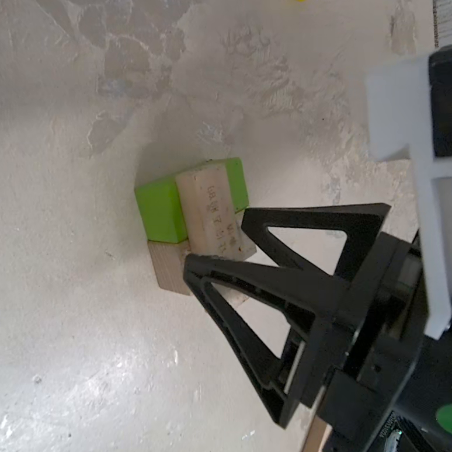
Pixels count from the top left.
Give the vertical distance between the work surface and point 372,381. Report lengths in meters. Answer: 0.139 meters
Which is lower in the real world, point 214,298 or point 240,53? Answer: point 240,53
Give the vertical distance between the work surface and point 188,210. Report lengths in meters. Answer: 0.036 meters
